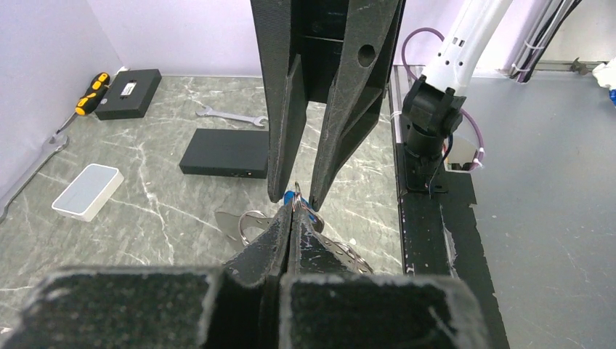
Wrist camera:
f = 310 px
Measured from the camera, the spot at pixel (519, 253) is 456 mm away.
In this photo, of the spot at pixel (337, 124) and the spot at pixel (508, 220), the more distant one is the spot at pixel (508, 220).
In terms of distance to the camera, between the spot at pixel (536, 128) and the spot at pixel (458, 50) the larger belongs to the spot at pixel (536, 128).
The distance between the lens and the spot at pixel (352, 97) is 146 mm.
